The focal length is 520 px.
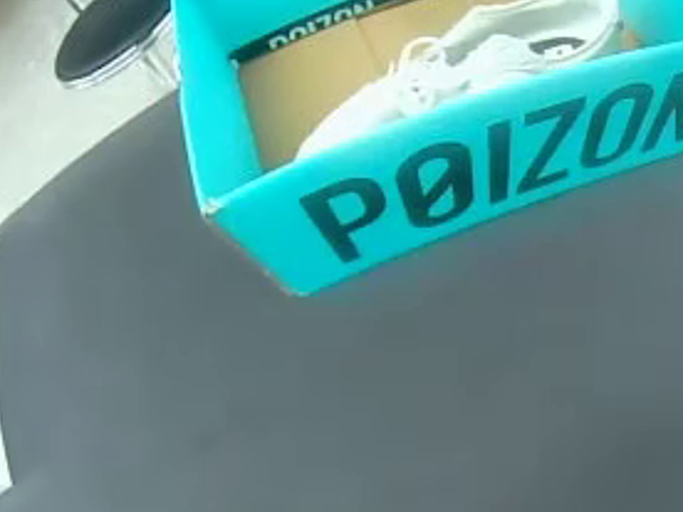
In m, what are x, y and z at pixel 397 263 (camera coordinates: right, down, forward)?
(0.044, 0.006, 0.417)

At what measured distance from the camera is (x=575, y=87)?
0.918ft

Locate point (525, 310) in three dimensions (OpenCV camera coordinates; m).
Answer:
(0.138, 0.040, 0.375)

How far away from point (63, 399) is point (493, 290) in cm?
43.2

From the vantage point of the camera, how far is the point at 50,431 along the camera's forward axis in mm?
463

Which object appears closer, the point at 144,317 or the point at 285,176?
the point at 285,176

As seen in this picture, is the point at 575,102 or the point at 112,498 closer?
the point at 575,102

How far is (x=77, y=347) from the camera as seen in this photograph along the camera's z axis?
0.486 metres

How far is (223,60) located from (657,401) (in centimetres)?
49.4

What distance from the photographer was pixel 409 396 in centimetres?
37.5

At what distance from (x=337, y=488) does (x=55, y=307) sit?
14.60 inches

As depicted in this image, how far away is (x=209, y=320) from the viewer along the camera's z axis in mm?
449

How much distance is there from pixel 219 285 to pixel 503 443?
27.5cm

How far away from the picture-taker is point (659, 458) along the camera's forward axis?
0.305 metres

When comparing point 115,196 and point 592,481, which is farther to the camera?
point 115,196

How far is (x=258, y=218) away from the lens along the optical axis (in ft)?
1.031

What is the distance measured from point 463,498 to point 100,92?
2.136m

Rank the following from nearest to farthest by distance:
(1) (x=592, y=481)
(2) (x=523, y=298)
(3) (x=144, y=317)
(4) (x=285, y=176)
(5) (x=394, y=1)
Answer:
1. (4) (x=285, y=176)
2. (1) (x=592, y=481)
3. (2) (x=523, y=298)
4. (3) (x=144, y=317)
5. (5) (x=394, y=1)

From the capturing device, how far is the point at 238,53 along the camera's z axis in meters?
0.526

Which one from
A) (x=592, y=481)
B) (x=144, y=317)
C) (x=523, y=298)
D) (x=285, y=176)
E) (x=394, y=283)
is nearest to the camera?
(x=285, y=176)

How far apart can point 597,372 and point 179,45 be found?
39.8 cm

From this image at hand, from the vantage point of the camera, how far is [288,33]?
524 mm

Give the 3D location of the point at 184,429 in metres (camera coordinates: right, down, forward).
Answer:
(-0.141, 0.139, 0.419)
